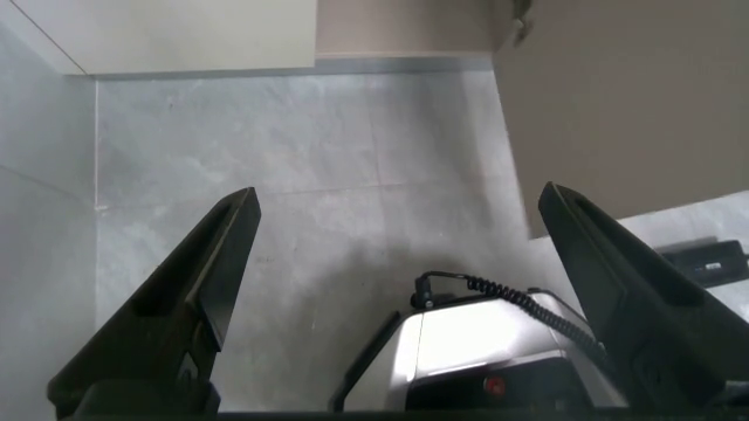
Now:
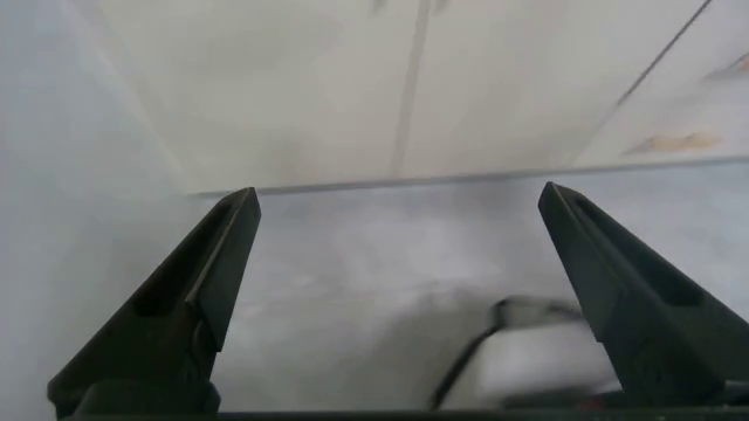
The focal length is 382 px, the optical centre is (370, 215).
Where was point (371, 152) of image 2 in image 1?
[280, 32]
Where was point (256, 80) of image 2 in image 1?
out of view
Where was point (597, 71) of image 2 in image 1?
out of view
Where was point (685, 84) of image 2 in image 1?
out of view
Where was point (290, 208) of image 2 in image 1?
[196, 96]
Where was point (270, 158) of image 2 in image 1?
[152, 32]
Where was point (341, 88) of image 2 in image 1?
out of view
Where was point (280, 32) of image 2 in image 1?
out of view
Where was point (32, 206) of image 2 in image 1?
out of view
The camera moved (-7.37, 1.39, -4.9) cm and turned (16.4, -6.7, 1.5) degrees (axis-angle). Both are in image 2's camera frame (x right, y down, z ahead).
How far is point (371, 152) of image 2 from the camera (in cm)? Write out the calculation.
Match in image 1: (280, 32)
Lens distortion: small
Without the rotation = (280, 32) rotated by (-16.4, 6.7, -1.5) degrees = (329, 157)
Shift in x = 329 - 371 = -42 px
Pixels from centre = 329 - 370 = -41 px
Depth = (focal length · move right - pixels from centre · move ahead) / shift = (382 · (-7.37) - (-41) · (-4.9)) / (-42) = (-2815.34 - 200.9) / (-42) = -3016.24 / (-42) = 71.8 cm
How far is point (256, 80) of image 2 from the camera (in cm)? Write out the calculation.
Match in image 1: out of view, so can't triangulate
Estimated depth ≈ 52.9 cm
